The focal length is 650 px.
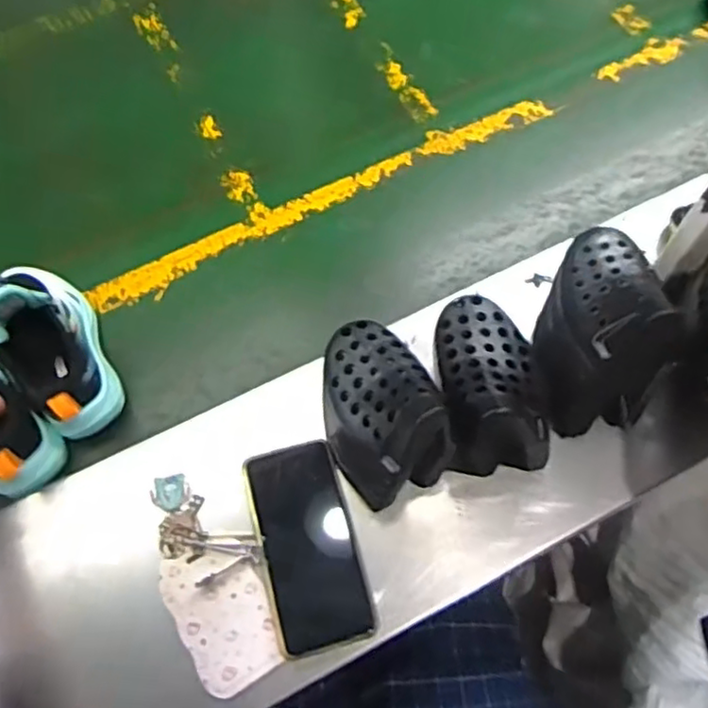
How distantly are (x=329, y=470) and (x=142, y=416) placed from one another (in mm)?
200

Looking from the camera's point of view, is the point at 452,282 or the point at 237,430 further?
the point at 452,282

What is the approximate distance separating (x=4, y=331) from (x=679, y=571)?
69.7cm

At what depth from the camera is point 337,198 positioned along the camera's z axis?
2.282ft

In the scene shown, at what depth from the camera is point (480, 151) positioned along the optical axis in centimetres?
71.8

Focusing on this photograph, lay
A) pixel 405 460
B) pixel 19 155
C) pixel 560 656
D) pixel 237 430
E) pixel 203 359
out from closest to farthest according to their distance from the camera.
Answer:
pixel 405 460 < pixel 237 430 < pixel 203 359 < pixel 19 155 < pixel 560 656

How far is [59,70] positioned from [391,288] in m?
0.49

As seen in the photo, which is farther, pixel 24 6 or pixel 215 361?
pixel 24 6

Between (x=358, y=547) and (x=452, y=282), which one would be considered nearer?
(x=358, y=547)

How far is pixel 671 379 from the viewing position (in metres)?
0.55

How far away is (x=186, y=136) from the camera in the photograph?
0.74m

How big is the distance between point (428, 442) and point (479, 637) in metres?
0.24

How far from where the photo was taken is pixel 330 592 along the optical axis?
503 millimetres

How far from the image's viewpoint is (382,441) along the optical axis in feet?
1.53

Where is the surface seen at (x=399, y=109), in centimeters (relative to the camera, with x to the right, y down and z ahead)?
(5.3, -28.5, 75.5)

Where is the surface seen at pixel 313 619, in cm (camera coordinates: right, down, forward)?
(-3.0, 20.1, 49.2)

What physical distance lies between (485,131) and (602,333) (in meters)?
0.34

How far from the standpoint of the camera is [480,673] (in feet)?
1.88

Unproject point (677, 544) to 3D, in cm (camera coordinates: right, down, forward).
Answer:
(35.3, 20.8, 71.0)

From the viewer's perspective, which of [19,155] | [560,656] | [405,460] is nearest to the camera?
[405,460]

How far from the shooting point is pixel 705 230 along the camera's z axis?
19.93 inches

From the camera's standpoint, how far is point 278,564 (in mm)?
507
